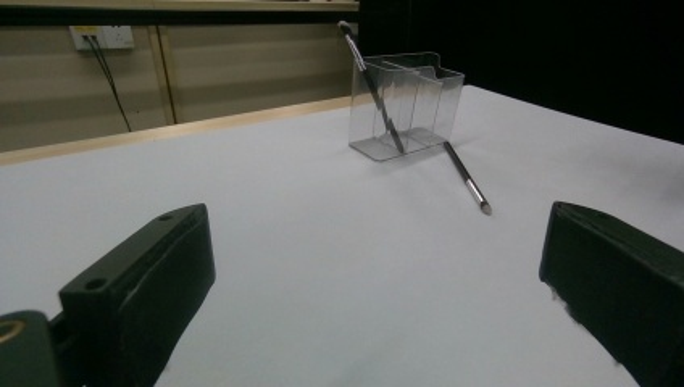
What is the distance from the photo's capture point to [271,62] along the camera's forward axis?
156.7 cm

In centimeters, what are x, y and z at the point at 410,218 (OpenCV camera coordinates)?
(5.8, 2.1, 30.1)

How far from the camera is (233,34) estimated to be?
1417 millimetres

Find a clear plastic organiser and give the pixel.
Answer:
(420, 97)

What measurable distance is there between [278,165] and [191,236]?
294 mm

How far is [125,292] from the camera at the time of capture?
57 mm

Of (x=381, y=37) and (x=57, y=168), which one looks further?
(x=381, y=37)

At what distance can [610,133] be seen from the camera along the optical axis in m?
0.520

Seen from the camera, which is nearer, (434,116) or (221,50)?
(434,116)

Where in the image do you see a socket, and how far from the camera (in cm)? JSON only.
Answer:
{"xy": [100, 37], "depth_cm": 115.5}

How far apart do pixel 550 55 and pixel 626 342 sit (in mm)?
987

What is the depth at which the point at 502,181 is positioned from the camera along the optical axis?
36.9 cm

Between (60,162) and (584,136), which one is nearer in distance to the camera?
(60,162)

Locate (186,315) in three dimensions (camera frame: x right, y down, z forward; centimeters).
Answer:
(-3.4, 2.6, 7.5)

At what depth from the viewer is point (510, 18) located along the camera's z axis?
0.925 meters

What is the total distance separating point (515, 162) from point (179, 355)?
0.391 m

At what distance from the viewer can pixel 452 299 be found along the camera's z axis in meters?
0.226

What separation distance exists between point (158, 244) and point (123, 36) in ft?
4.737

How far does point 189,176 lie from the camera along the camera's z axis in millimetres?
334
